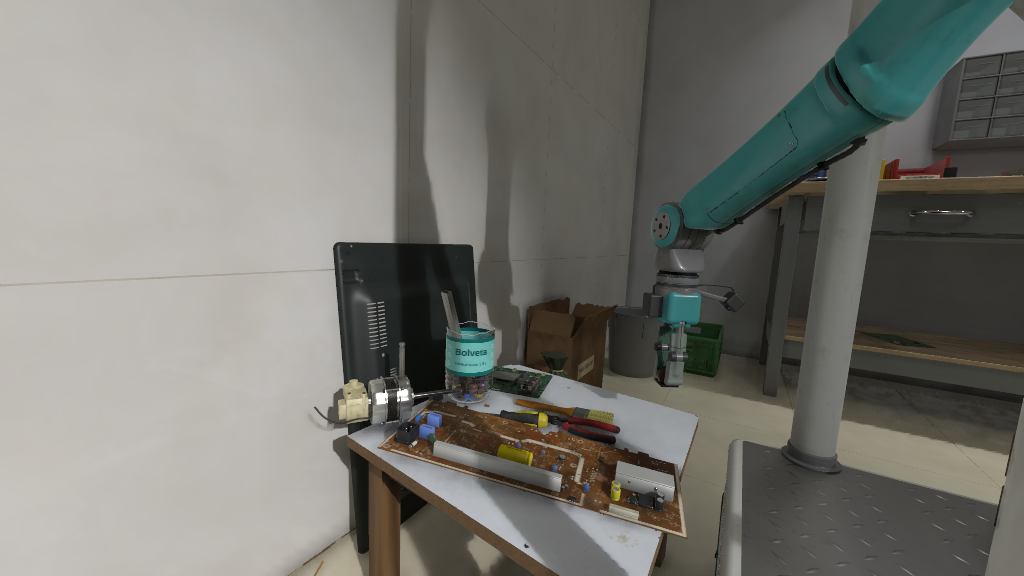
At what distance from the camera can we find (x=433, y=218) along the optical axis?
830 millimetres

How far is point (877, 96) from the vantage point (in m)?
0.333

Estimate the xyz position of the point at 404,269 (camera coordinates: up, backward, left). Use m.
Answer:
(0.036, -0.748, 0.208)

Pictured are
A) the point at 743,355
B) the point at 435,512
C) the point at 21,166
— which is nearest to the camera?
the point at 21,166

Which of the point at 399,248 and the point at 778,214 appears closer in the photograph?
the point at 399,248

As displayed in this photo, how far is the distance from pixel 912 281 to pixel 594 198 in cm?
141.8

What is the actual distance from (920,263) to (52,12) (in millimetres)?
2533

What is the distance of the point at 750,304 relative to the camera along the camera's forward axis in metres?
1.984

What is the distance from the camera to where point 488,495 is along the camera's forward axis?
44.9cm

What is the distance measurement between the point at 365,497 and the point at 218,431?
268 millimetres

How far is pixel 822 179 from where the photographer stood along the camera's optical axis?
53.03 inches

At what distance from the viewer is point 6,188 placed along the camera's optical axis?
0.351 m

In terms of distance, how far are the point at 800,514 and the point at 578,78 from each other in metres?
1.394

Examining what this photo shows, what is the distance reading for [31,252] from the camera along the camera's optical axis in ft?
1.204

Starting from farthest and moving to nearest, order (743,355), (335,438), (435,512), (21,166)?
1. (743,355)
2. (435,512)
3. (335,438)
4. (21,166)

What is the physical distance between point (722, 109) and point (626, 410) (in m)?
1.917

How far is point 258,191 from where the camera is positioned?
530 millimetres

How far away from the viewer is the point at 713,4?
1.956 meters

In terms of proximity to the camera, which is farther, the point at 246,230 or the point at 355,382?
the point at 355,382

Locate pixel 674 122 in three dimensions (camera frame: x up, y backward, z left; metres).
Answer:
(0.896, -2.093, -0.880)

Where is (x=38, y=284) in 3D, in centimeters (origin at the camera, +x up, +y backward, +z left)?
(0.3, -37.3, 45.6)

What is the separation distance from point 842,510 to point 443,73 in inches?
38.34

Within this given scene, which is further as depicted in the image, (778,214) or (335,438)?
(778,214)
